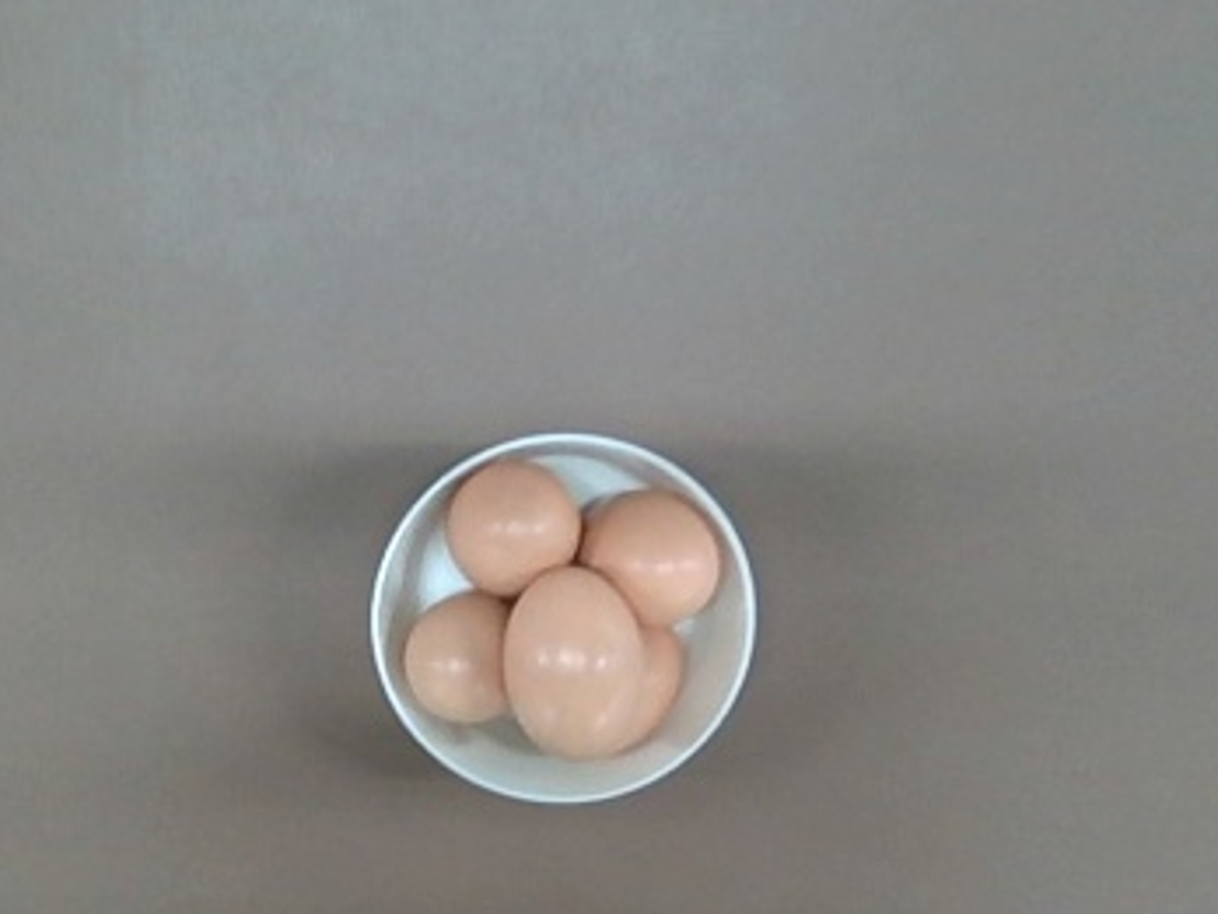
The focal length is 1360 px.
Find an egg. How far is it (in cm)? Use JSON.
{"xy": [509, 523], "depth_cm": 40.7}
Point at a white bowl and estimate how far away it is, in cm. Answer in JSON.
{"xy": [596, 467], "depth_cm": 43.6}
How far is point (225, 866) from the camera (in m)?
0.497
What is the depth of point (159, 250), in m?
0.435
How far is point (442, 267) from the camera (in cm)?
43.7
